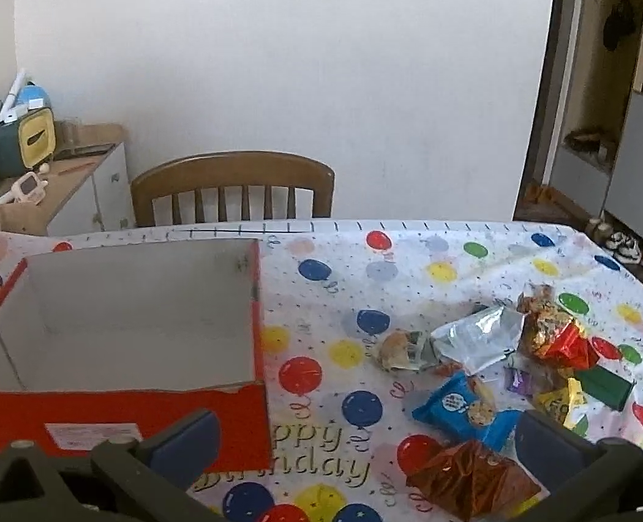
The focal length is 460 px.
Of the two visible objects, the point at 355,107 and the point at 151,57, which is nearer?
the point at 151,57

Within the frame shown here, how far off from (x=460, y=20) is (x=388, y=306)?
40.86 inches

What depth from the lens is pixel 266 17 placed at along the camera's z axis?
1121 millimetres

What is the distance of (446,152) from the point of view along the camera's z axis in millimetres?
1381

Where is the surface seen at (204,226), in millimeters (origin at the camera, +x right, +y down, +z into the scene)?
(-186, -56, 709)

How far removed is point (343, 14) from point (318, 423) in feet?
3.673

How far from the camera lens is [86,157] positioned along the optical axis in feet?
3.343

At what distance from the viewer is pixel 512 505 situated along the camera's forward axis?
0.917 ft

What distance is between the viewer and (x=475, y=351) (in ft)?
1.430

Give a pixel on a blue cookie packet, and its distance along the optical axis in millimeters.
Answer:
[463,408], 364 millimeters

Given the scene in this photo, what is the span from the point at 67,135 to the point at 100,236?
65.9 centimetres

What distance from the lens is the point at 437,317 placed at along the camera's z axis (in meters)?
0.530

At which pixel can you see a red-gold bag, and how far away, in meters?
(555,331), 0.417 meters

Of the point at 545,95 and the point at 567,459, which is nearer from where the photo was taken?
the point at 567,459

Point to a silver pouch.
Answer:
[479,335]

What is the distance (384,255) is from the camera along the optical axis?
0.657 meters

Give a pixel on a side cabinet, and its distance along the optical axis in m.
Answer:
(75, 185), 0.863 m

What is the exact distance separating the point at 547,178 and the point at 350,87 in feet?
7.659

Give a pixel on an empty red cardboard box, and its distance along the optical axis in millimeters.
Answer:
(124, 411), 288 millimeters

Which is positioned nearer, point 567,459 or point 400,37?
point 567,459

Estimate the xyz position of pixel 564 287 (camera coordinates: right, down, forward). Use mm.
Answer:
(350, 34, 596)

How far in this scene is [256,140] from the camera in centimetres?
129.2

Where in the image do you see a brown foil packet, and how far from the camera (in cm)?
(473, 478), 28.5 cm
